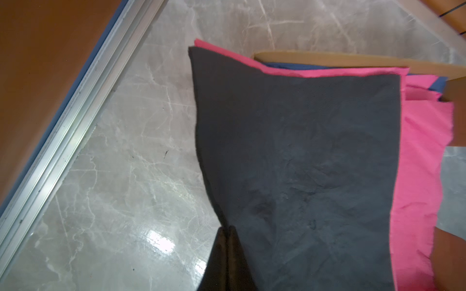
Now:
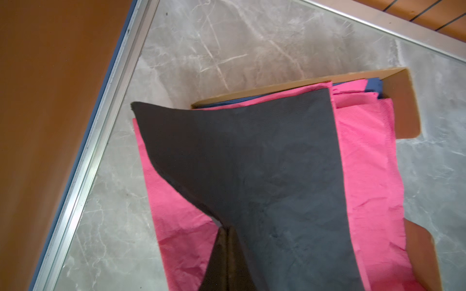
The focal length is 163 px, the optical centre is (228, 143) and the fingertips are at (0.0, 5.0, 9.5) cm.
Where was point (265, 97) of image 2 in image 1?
[330, 71]
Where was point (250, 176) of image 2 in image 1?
[296, 158]
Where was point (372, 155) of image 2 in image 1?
[423, 158]
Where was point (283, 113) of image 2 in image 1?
[348, 93]
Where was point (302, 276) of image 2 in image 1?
[335, 274]
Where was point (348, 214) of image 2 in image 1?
[390, 216]
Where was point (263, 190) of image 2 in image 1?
[309, 177]
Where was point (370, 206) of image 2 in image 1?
[409, 210]
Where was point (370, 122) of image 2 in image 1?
[437, 122]
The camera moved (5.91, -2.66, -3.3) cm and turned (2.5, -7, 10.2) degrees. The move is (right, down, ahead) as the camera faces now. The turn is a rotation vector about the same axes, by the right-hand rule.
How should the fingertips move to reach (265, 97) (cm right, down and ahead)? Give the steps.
Match in image 1: (330, 71)
Lens distortion: small
Without the rotation = (330, 71) rotated by (-2.5, 7, -10.2) degrees = (342, 54)
Disparity in x = 342 - 265 = 77 px
Pixels from centre = 342 - 228 = 114 px
Depth = (focal length × move right - pixels from centre × move ahead) / disparity = (163 × 5.91 - 114 × (-3.3)) / 77 = (963.33 - (-376.2)) / 77 = 1339.53 / 77 = 17.4 cm
Right of the camera ≈ 4.0 cm
Down from the camera ≈ -4.5 cm
Offset = (right, down, depth) - fingertips = (4.0, -4.5, 17.4) - (0.0, 5.0, 9.5) = (4.0, -9.5, 7.9) cm
Would the fingertips close on that exact spot? no
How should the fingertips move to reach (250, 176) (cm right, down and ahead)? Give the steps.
Match in image 1: (296, 158)
Lens distortion: small
Without the rotation = (296, 158) rotated by (-2.5, 7, -10.2) degrees = (323, 151)
Disparity in x = 323 - 250 = 73 px
Pixels from centre = 323 - 228 = 95 px
Depth = (focal length × move right - pixels from centre × move ahead) / disparity = (163 × 5.91 - 95 × (-3.3)) / 73 = (963.33 - (-313.5)) / 73 = 1276.83 / 73 = 17.5 cm
Right of the camera = (x - centre x) × depth / focal length = (250 - 228) × 17.5 / 163 = 2.4 cm
Down from the camera = (y - centre y) × depth / focal length = (176 - 143) × 17.5 / 163 = 3.5 cm
Offset = (right, down, depth) - fingertips = (2.4, 3.5, 17.5) - (0.0, 5.0, 9.5) = (2.4, -1.5, 8.0) cm
Would the fingertips close on that exact spot? no
